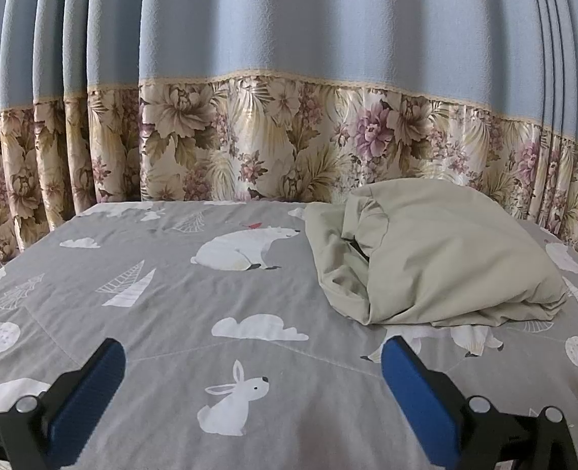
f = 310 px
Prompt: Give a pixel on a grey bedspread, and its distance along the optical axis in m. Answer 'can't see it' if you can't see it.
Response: (169,320), 0.254 meters

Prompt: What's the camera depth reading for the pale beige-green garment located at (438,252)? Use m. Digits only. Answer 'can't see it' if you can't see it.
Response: 0.274

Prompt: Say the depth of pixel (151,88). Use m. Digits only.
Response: 0.525

